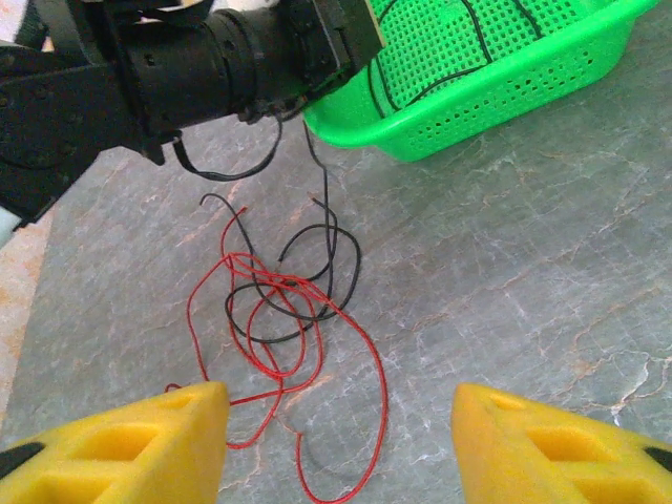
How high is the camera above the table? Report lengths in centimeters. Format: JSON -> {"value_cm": 30.5}
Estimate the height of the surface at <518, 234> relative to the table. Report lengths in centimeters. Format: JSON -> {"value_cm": 0.0}
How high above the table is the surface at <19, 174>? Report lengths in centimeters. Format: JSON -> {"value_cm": 24.8}
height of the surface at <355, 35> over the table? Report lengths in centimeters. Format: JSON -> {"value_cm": 13.1}
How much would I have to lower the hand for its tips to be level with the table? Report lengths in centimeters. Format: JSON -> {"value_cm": 21.9}
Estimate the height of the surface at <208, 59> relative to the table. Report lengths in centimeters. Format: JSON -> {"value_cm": 20.2}
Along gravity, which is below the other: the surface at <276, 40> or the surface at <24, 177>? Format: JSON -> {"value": "surface at <276, 40>"}
